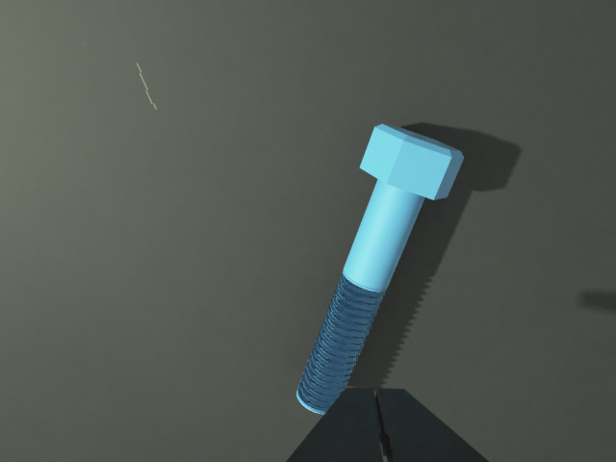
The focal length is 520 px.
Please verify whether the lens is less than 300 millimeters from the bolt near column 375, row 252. yes
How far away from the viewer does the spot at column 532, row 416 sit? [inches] 8 inches
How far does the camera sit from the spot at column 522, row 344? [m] 0.19 meters
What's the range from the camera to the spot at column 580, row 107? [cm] 16 centimeters
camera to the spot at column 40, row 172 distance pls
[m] 0.18 meters
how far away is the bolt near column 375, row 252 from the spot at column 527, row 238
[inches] 2 inches
